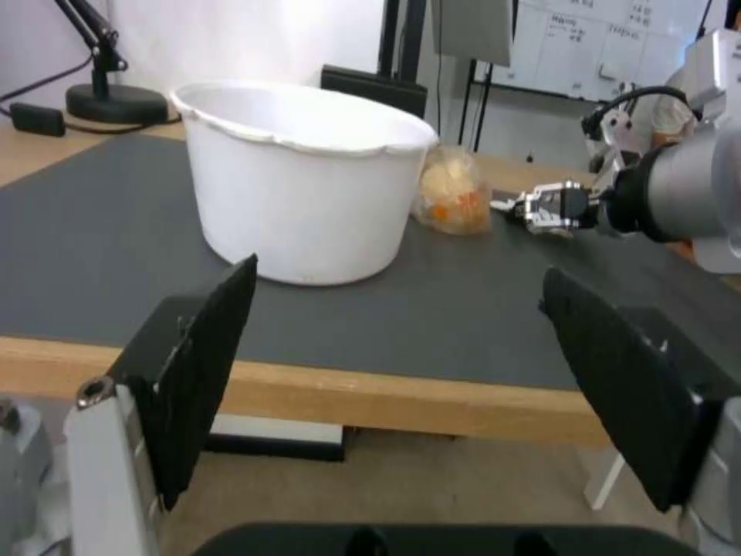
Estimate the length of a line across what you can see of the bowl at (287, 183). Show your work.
Actual size ≈ 18.2 cm
Opposite edges: (190, 171), (414, 199)
Size in pixels = √((414 − 190)² + (199 − 171)²) = 226 px
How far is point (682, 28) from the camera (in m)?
2.752
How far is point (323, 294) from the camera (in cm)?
29.7
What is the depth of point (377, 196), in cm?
28.1
